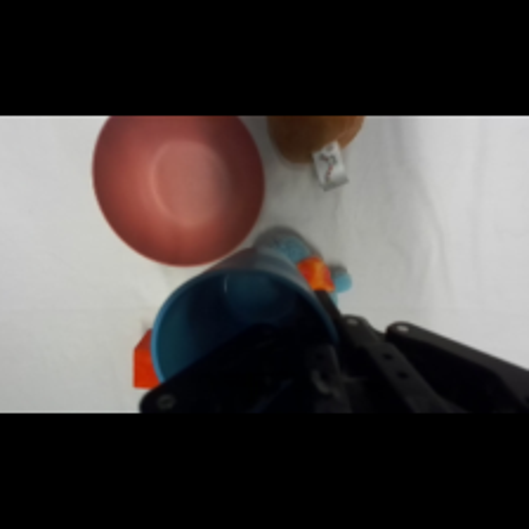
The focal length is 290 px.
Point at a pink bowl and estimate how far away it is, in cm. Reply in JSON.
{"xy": [178, 187], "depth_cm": 34.4}
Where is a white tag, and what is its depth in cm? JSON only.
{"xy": [331, 164], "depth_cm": 27.9}
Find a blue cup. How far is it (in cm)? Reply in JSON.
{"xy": [230, 322], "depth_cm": 17.7}
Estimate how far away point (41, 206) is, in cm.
35.3
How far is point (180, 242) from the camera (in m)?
0.345
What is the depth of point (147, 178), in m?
0.339
